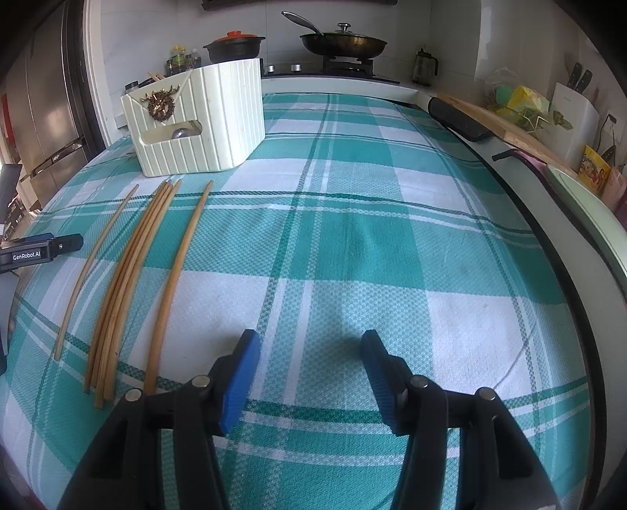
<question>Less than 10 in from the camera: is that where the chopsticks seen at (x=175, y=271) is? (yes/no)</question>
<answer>yes</answer>
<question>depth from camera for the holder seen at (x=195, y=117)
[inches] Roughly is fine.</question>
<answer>8 in</answer>
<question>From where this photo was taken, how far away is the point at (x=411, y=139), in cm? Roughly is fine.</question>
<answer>33 cm</answer>
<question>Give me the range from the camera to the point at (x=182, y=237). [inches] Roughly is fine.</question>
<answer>7 in</answer>
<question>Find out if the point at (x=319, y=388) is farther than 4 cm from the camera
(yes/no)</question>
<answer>yes</answer>
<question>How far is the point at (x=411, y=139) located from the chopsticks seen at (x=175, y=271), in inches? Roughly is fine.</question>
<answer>15 in</answer>
